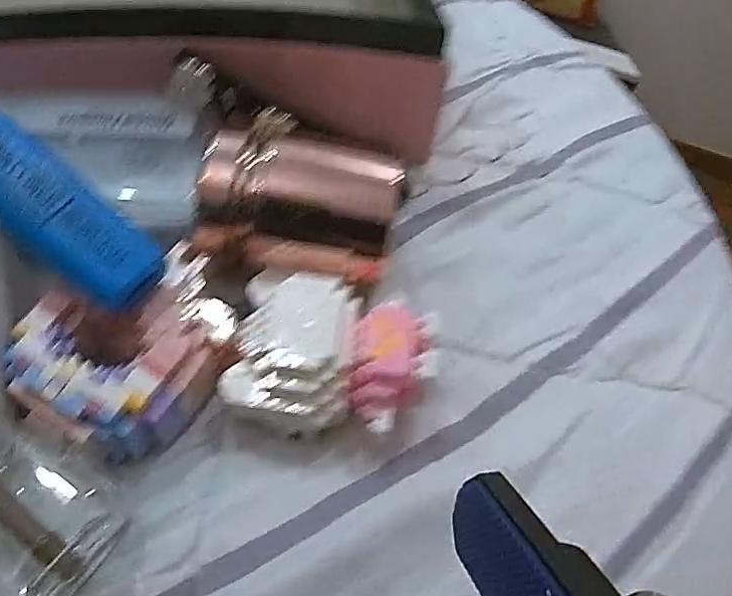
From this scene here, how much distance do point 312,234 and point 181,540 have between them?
88 mm

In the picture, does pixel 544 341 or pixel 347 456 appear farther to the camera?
pixel 544 341

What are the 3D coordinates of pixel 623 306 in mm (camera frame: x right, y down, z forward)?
(95, 3, 213)

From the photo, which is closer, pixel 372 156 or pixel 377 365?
pixel 377 365

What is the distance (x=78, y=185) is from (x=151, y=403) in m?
0.062

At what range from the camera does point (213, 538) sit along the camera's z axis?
0.449 ft

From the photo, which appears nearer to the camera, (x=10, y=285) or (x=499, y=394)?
(x=10, y=285)

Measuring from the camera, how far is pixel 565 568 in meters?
0.084

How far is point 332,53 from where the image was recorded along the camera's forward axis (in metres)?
0.203

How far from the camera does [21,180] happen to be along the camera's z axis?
14.6 cm

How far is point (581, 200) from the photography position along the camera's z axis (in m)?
0.245

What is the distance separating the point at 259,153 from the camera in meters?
0.169

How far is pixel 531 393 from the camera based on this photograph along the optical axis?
7.16 inches

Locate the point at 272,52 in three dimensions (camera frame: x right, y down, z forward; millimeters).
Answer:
(-28, -84, 199)

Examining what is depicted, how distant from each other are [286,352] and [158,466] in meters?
0.043

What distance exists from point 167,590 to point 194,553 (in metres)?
0.011

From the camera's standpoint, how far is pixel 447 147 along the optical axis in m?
0.251
